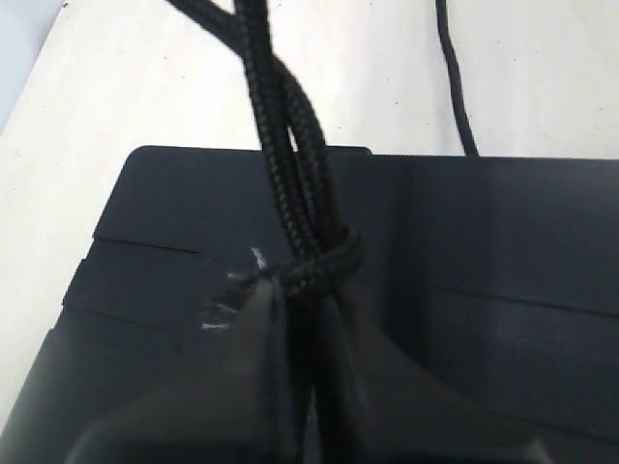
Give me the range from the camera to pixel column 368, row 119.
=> Around 310 mm.
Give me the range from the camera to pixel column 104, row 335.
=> Around 212 mm.
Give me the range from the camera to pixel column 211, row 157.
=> Around 237 mm.
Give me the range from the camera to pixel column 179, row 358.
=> Around 194 mm.
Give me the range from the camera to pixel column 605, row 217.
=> Around 160 mm.
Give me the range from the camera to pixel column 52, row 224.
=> Around 373 mm.
